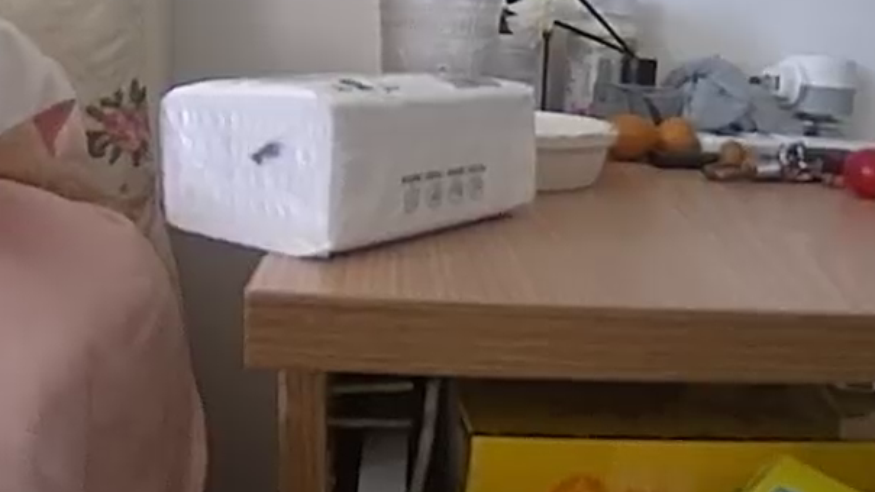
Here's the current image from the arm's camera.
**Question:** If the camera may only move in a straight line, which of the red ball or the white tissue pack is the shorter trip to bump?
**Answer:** The white tissue pack

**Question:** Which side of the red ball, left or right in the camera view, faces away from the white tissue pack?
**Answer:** Right

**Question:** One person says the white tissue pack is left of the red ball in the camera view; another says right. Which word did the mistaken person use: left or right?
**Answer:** Right

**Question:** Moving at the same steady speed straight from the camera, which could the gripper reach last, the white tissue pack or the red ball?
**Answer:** The red ball

